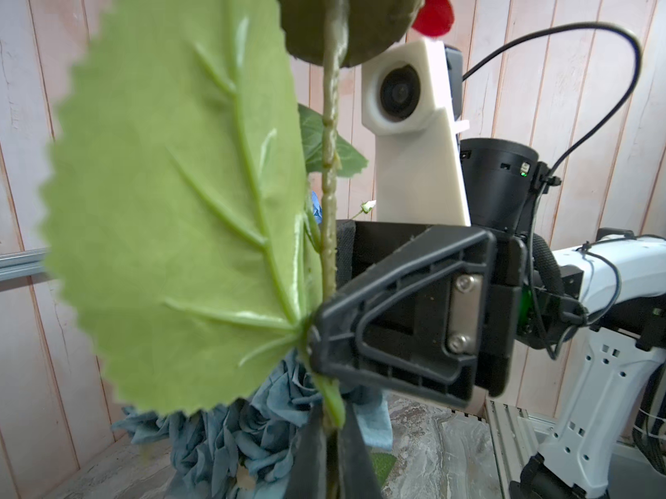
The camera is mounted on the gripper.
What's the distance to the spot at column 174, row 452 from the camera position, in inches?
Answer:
6.8
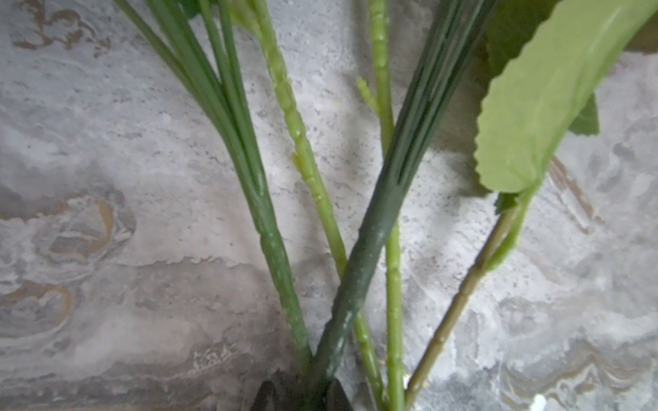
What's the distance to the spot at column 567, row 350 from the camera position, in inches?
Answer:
5.2
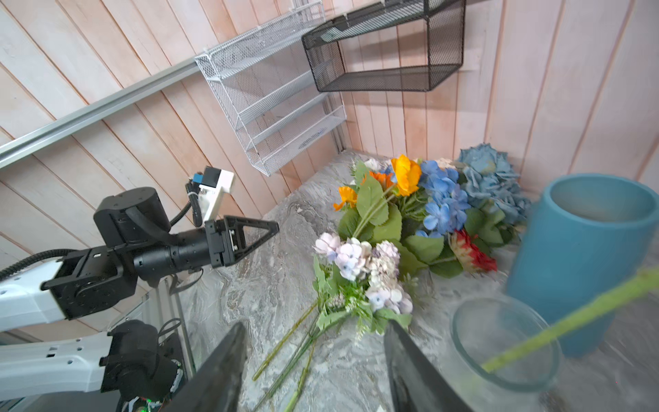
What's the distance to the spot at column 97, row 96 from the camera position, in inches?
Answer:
19.8
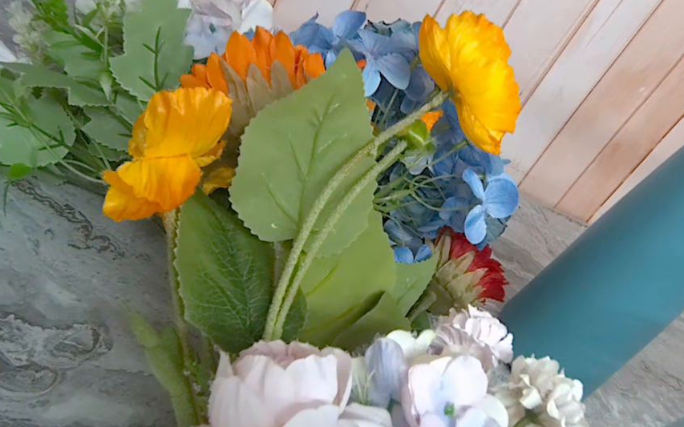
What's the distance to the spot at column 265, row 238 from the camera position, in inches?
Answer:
10.5
